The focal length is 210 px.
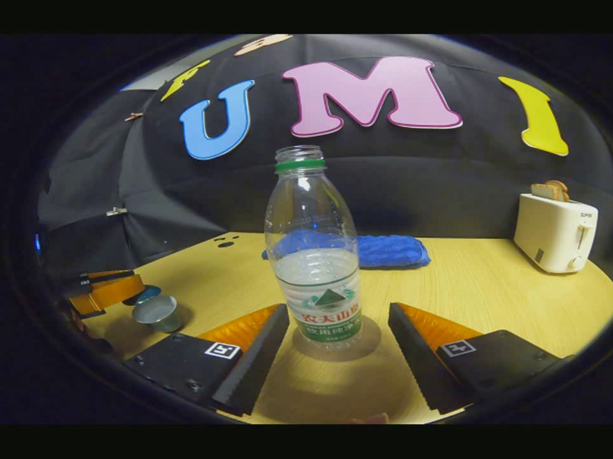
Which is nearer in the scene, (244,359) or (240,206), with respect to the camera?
(244,359)

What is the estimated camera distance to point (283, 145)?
52.8 centimetres

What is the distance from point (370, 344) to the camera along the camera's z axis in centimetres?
17.6

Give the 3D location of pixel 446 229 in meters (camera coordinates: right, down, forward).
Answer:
(0.361, -0.010, 0.462)

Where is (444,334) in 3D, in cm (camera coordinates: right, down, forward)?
(7.2, 6.2, 8.1)

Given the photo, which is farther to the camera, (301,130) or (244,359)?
(301,130)

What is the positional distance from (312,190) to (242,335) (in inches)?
4.31

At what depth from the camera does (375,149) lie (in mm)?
447

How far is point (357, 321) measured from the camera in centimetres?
16.5

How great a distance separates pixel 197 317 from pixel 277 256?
0.764 feet

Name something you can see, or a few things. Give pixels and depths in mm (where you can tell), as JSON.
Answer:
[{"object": "round coaster", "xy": [368, 341], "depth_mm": 181}, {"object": "teacup", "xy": [158, 312]}, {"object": "clear water bottle", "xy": [313, 255]}, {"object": "white toaster", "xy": [556, 233]}]

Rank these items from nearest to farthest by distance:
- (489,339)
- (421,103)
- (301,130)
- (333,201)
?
(489,339) < (333,201) < (421,103) < (301,130)

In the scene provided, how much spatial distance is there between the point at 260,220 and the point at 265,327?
59.3cm

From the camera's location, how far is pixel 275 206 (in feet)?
0.470

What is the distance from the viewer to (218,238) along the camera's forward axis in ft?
2.442

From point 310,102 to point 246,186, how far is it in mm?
335

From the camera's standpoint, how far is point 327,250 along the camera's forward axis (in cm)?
13.8

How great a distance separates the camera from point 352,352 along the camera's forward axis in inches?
6.62
